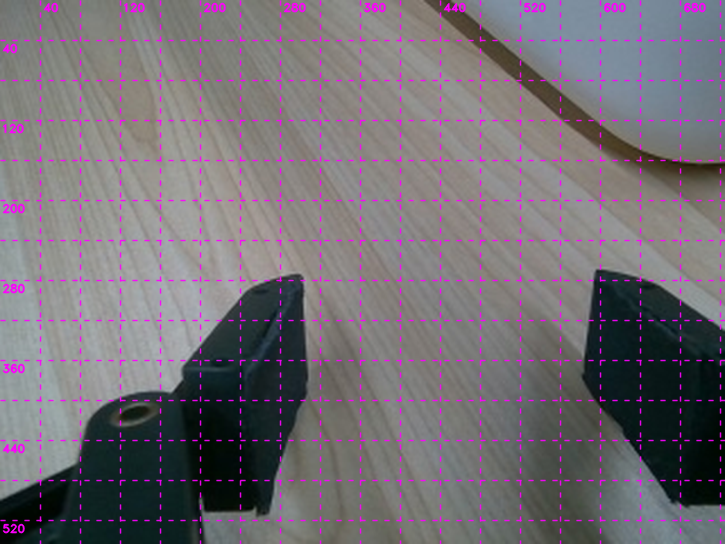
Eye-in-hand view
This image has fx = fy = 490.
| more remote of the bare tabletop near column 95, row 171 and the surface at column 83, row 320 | bare tabletop near column 95, row 171 |
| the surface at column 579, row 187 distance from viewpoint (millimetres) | 128 |
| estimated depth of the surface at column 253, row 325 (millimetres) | 75 |
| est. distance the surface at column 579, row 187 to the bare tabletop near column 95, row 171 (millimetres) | 134 |
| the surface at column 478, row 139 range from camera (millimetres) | 140 |
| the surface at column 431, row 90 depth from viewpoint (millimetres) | 152 |
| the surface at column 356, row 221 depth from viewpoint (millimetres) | 128 |
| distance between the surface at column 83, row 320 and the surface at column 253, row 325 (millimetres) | 67 |
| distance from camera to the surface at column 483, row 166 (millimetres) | 134 |
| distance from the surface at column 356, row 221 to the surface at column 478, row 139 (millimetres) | 44 |
